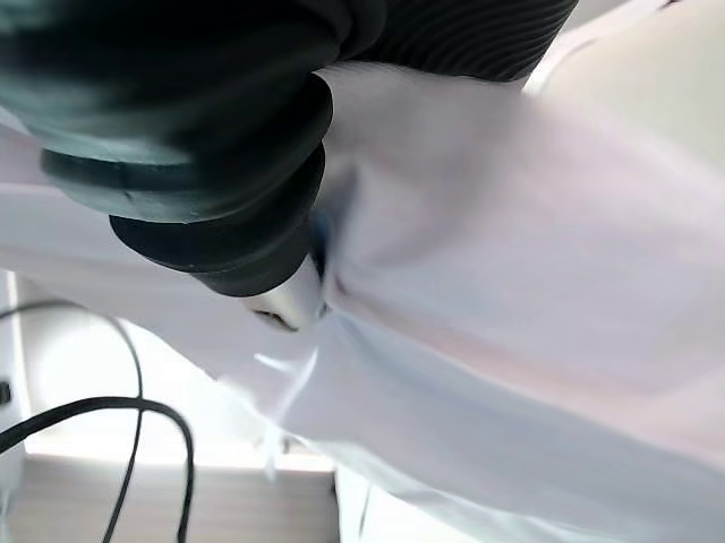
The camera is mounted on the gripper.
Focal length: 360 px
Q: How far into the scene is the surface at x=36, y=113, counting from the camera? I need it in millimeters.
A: 37
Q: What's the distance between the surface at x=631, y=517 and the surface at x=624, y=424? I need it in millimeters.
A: 37
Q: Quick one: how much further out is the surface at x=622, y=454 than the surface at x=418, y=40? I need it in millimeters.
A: 43
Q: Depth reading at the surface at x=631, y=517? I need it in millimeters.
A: 122
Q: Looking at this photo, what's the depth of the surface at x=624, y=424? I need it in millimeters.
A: 115
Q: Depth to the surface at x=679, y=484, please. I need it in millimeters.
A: 113
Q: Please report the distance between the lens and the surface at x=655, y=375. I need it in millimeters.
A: 119
